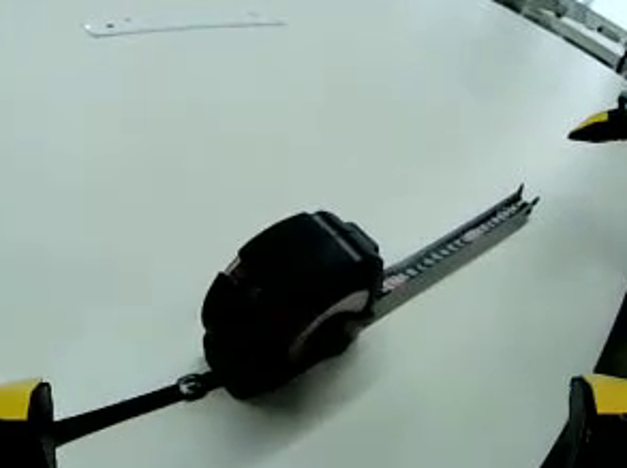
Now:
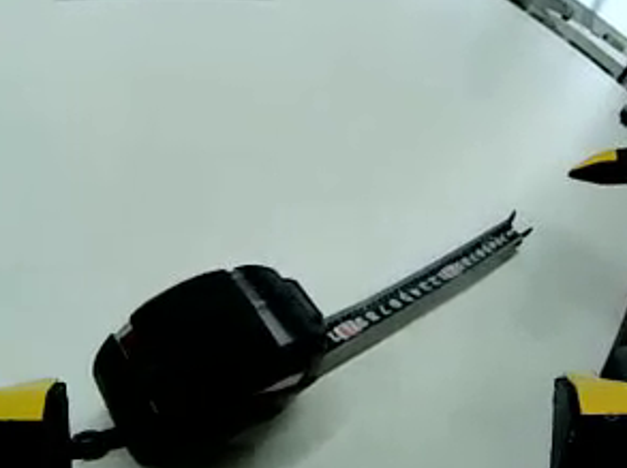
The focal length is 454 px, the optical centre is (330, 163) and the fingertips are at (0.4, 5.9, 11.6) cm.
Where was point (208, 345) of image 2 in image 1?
[300, 266]
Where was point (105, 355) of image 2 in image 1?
[214, 294]
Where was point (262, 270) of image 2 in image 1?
[329, 215]
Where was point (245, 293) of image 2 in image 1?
[324, 228]
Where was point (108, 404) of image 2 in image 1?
[205, 350]
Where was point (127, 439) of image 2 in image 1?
[223, 379]
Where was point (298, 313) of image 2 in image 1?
[362, 244]
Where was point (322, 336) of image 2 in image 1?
[378, 268]
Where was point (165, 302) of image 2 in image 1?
[263, 241]
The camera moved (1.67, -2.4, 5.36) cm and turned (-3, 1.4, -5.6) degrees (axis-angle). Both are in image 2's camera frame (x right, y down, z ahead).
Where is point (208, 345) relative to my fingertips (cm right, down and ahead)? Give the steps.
Same point in image 1: (300, 266)
Lens distortion: too large to triangulate
Depth ≈ 12.4 cm
Right of the camera ≈ -3.6 cm
Down from the camera ≈ 5.4 cm
Offset = (right, down, depth) − fingertips = (-3.6, 5.4, 12.4) − (0.4, 5.9, 11.6) = (-4.0, -0.5, 0.8) cm
If I closed now, would that point be between the fingertips? maybe
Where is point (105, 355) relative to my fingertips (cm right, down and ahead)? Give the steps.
Same point in image 1: (214, 294)
Lens distortion: too large to triangulate
Depth ≈ 13.4 cm
Right of the camera ≈ -7.8 cm
Down from the camera ≈ 6.7 cm
Offset = (right, down, depth) − fingertips = (-7.8, 6.7, 13.4) − (0.4, 5.9, 11.6) = (-8.2, 0.8, 1.8) cm
If I closed now, would that point be between the fingertips? no
